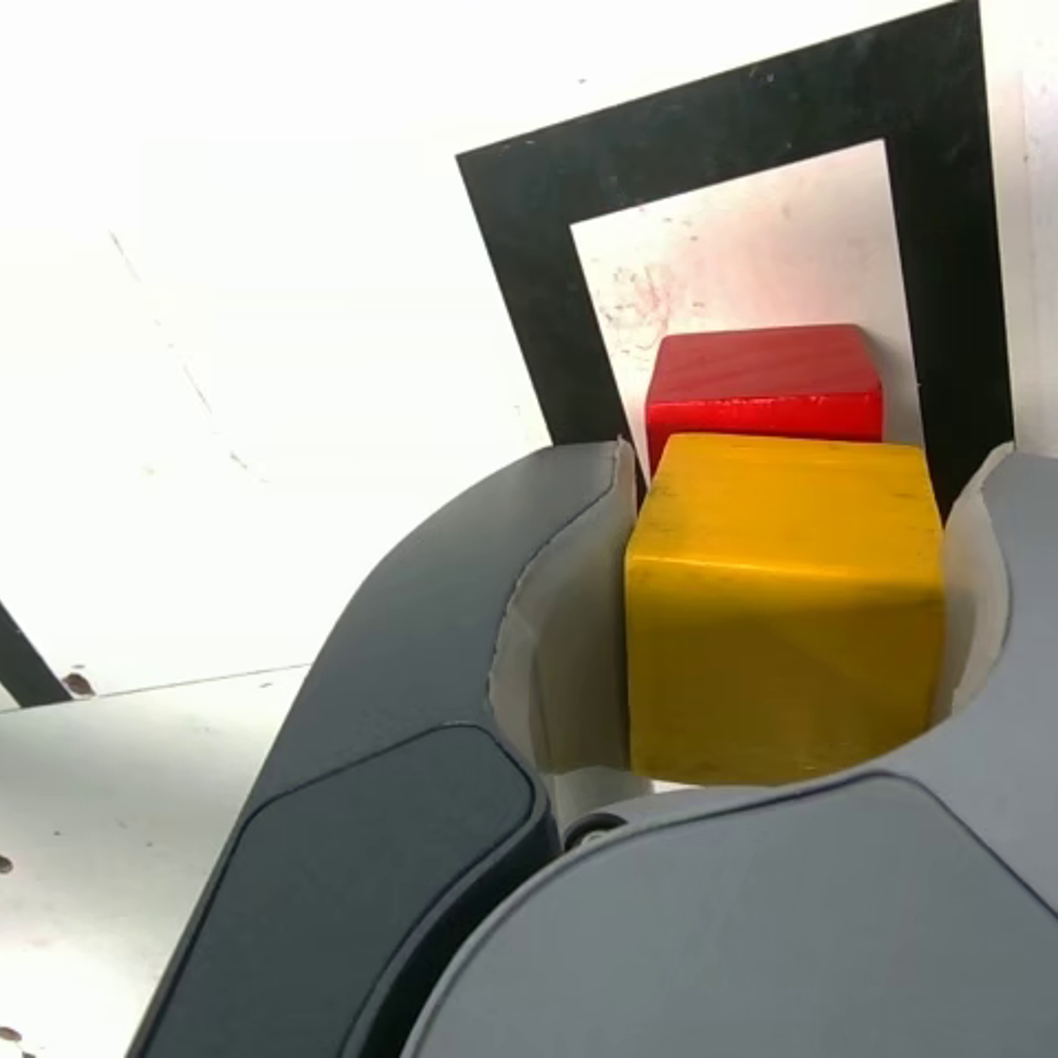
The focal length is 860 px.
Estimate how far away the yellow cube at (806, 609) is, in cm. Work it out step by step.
Real size ≈ 3.9 cm
Edges: (627, 609), (942, 609)
Size in the image = 942 − 627 = 315 px
Distance = focal length × real size / size in the image = 860 × 3.9 / 315 = 10.6 cm
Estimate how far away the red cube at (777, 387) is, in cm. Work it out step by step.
Real size ≈ 4.0 cm
Edges: (646, 405), (876, 374)
Size in the image = √((876 − 646)² + (405 − 374)²) = 232 px
Distance = focal length × real size / size in the image = 860 × 4.0 / 232 = 14.8 cm
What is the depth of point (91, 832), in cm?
28.5
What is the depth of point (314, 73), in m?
0.163
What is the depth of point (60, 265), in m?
0.188
